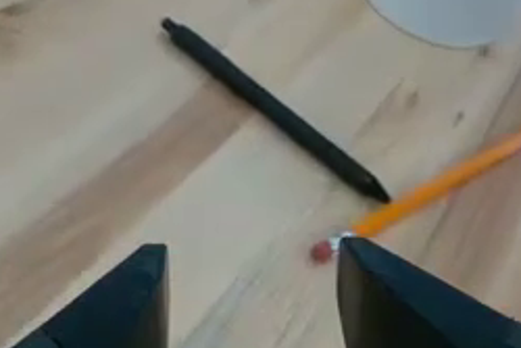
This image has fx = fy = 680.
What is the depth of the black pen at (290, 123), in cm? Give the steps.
Physical span ≈ 14.5 cm
Edge pixels: (163, 22), (388, 201)
Span in pixels = √((388 - 163)² + (201 - 22)²) = 288 px
Depth = focal length × physical span / span in pixels = 680 × 14.5 / 288 = 34.2 cm
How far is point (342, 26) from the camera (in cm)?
40.4
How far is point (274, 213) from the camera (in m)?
0.292
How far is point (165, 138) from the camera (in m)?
0.308
